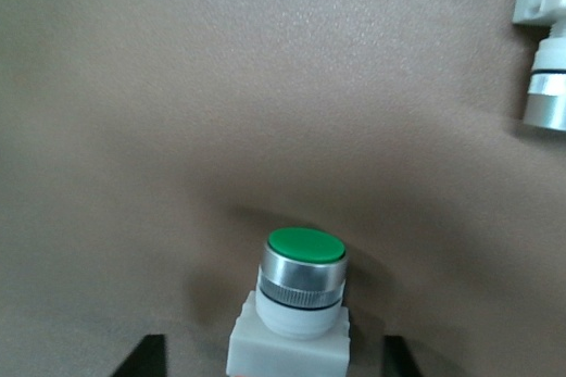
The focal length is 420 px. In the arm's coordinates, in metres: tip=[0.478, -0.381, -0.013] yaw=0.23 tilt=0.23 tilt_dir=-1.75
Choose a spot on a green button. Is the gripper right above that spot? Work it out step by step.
Green button: at (291, 342)
Spot straight below the gripper: (274, 349)
Error right in the image ≈ 0.011 m
Error up in the image ≈ 0.024 m
Image right, in the arm's axes = (cos(yaw), sin(yaw)) = (cos(0.23), sin(0.23)) = (0.974, 0.228)
Image up, in the arm's axes = (-sin(yaw), cos(yaw)) = (-0.228, 0.974)
Move = error right × image right + error up × image up = 0.011 × (0.974, 0.228) + 0.024 × (-0.228, 0.974) = (0.005, 0.026) m
Goal = tip + move = (0.478, -0.381) + (0.005, 0.026) = (0.483, -0.355) m
Length of the move = √(0.005² + 0.026²) = 0.026 m
Lined up (within 0.02 m)? 0.026 ≥ 0.02, so no
